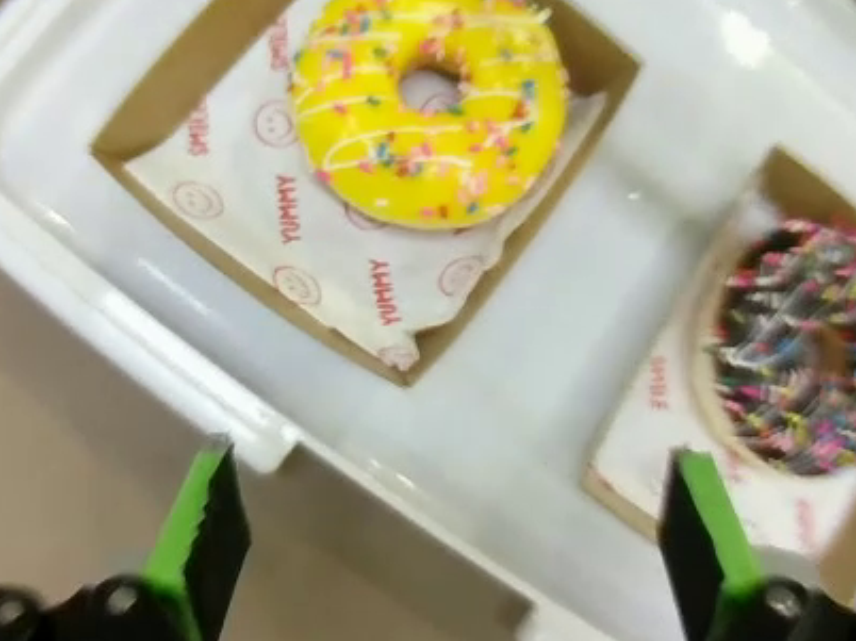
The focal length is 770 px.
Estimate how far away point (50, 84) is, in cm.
26.1
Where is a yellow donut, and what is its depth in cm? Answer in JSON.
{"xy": [433, 171], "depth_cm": 23.9}
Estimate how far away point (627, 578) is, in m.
0.260
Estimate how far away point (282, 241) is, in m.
0.263
